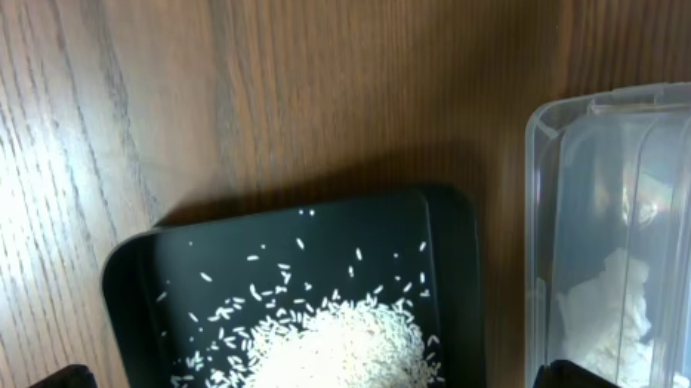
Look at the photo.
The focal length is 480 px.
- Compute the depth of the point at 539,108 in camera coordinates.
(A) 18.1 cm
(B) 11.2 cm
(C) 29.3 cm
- (C)
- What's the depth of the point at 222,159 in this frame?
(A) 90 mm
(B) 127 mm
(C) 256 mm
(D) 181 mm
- (C)
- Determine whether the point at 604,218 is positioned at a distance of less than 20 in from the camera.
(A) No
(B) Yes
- (B)
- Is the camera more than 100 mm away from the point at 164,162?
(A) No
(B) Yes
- (B)
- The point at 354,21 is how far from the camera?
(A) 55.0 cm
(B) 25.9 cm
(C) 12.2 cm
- (B)
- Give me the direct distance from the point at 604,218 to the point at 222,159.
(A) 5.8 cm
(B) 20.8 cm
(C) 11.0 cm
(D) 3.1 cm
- (B)
